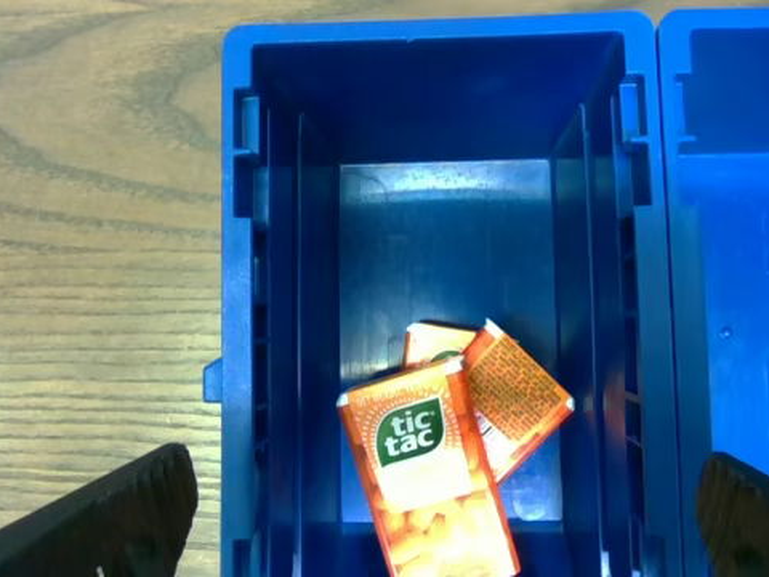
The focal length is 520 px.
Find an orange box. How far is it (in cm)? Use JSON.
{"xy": [407, 415], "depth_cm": 14.6}
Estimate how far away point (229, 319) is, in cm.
11.5
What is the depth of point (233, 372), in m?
0.114
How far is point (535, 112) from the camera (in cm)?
15.5
